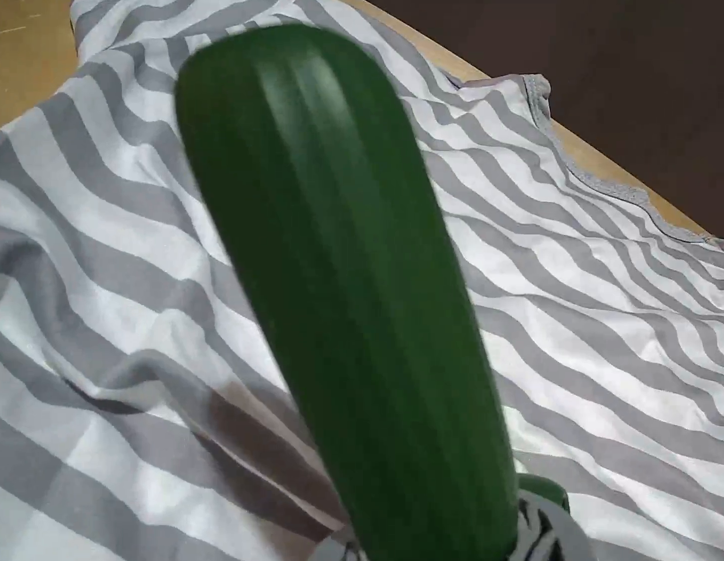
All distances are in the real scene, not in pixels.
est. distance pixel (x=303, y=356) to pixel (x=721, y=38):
1010 millimeters
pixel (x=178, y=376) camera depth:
153 millimeters
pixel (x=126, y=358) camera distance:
146 millimeters
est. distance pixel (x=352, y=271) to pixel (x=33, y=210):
127 millimeters
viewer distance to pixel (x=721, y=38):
738 millimeters
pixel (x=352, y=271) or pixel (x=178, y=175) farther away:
pixel (x=178, y=175)
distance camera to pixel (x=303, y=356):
73 millimeters
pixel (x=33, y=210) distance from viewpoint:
149 millimeters
